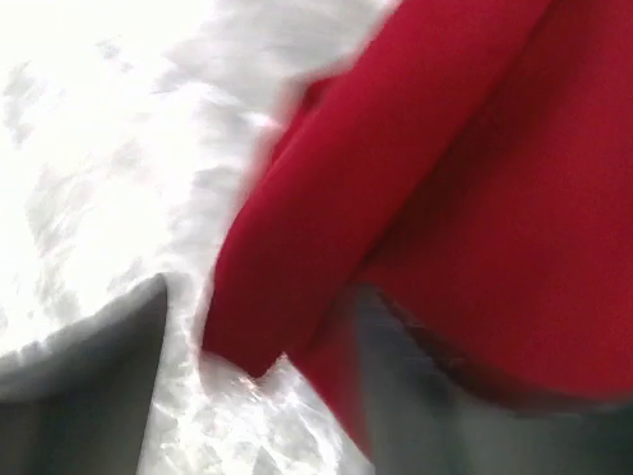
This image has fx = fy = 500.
* **gripper lateral delta to the red cloth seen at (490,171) (cm):** right by 7
* **TCP to the red cloth along tool axis (cm):** 3
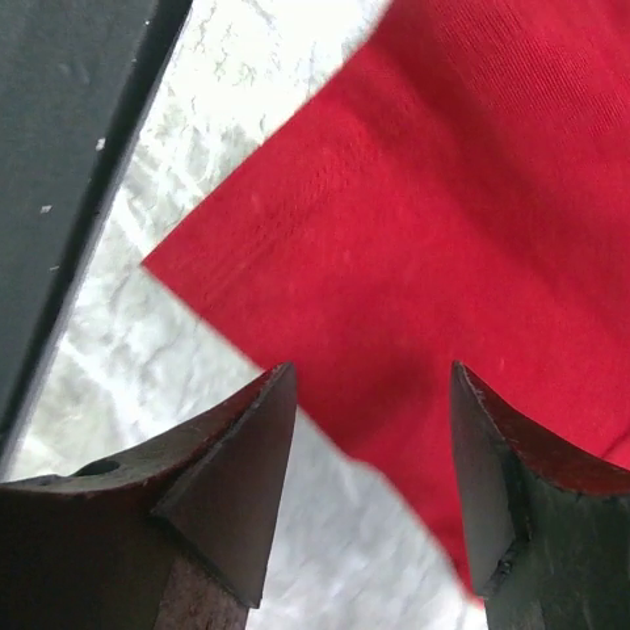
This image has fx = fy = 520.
* **gripper lateral delta to the red cloth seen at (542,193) (cm):** right by 5
* **TCP to the red cloth along tool axis (cm):** 5
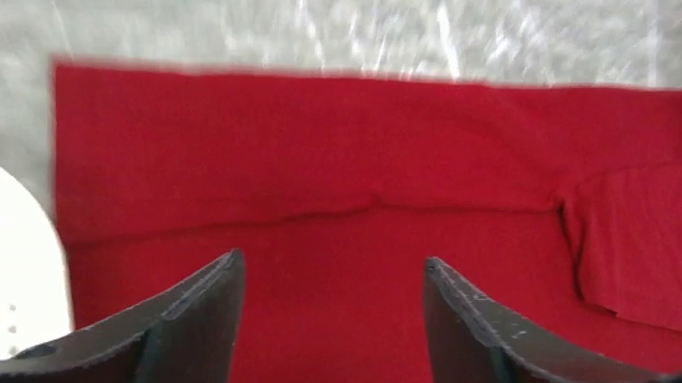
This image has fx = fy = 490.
* **gripper lateral delta to the red cloth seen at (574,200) (cm):** right by 20
* **TCP to the red cloth along tool axis (cm):** 20
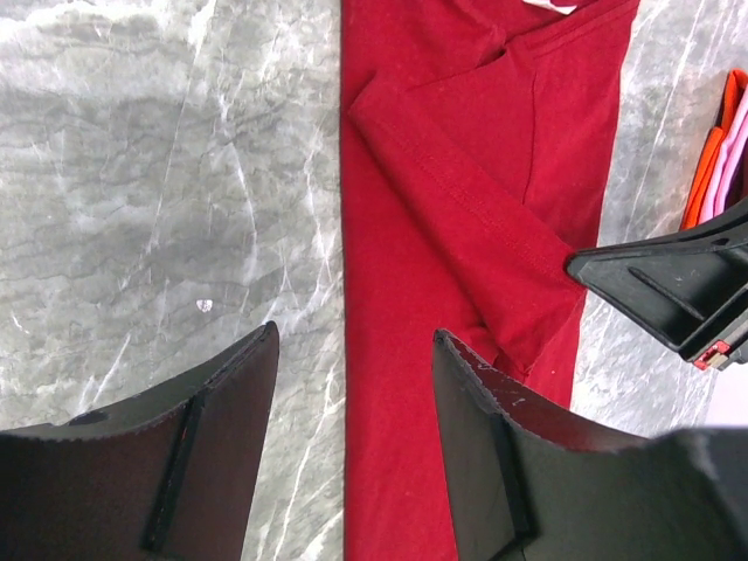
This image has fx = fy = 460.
* **gripper lateral delta to the red cloth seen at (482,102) (cm):** right by 7
* **TCP to the red cloth along tool axis (cm):** 17
